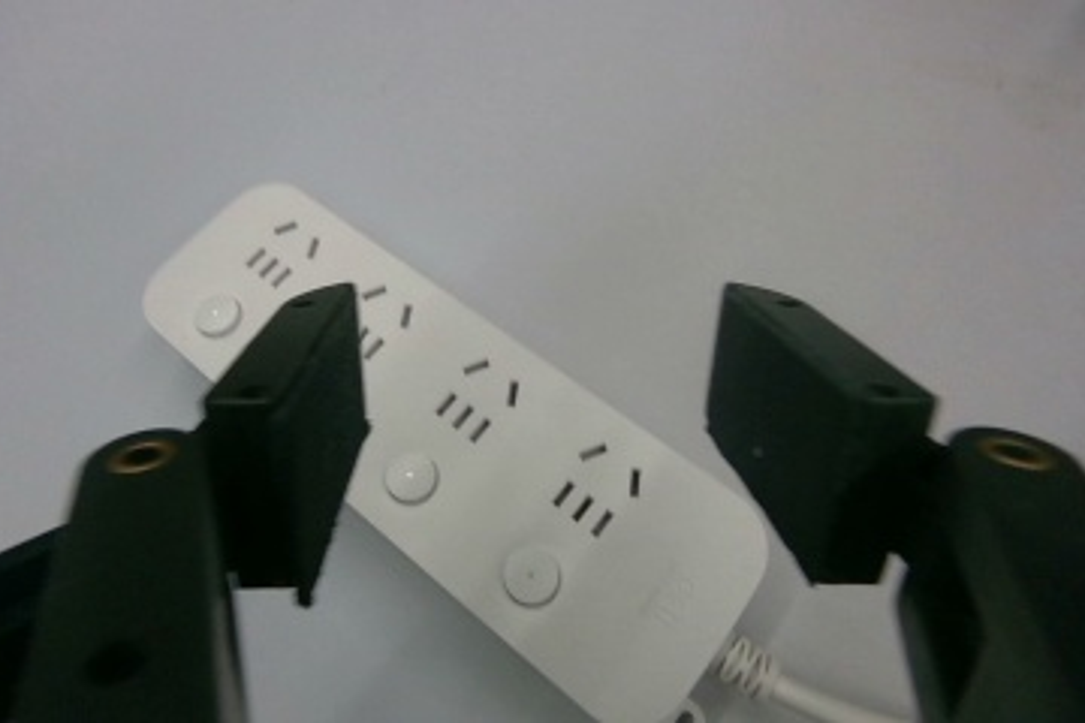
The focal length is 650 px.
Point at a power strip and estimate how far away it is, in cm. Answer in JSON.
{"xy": [580, 534], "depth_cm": 17.0}
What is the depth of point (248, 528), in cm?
7.8
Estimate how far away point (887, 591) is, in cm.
18.5
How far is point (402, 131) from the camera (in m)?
0.276
